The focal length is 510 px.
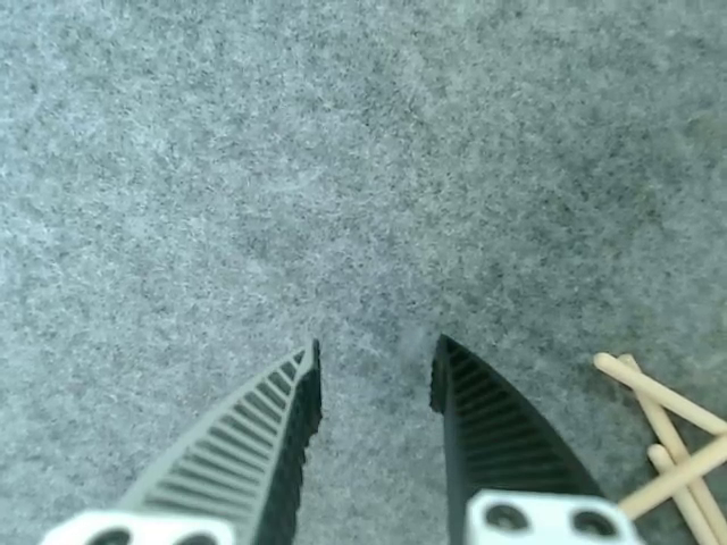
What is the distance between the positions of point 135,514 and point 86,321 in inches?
4.04

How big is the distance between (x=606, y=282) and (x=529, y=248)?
27 millimetres

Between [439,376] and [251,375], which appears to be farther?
[251,375]

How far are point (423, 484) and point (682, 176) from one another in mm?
127

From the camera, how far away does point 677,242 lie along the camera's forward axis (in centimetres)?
16.3

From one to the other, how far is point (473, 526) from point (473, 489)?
1.2 cm

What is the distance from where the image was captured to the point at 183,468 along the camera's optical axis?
0.280ft

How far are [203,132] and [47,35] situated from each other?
5.4cm

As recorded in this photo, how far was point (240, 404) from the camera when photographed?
0.102 metres

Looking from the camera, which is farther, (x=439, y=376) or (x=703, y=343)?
(x=703, y=343)

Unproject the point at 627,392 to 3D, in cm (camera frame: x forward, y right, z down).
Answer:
(16.6, 8.6, 3.8)

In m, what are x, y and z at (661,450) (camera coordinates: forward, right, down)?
(0.163, 0.095, 0.056)

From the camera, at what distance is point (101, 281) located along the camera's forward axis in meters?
0.158

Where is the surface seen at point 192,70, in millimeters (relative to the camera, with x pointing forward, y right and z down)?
(155, -51, -61)

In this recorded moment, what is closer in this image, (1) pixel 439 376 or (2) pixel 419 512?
(1) pixel 439 376

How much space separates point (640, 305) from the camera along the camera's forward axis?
0.165 metres

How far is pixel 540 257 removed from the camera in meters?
0.162

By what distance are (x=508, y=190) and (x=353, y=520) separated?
11.6 centimetres

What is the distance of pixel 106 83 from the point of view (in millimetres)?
154

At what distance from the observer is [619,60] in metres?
0.159

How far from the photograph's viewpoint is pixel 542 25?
15.7cm
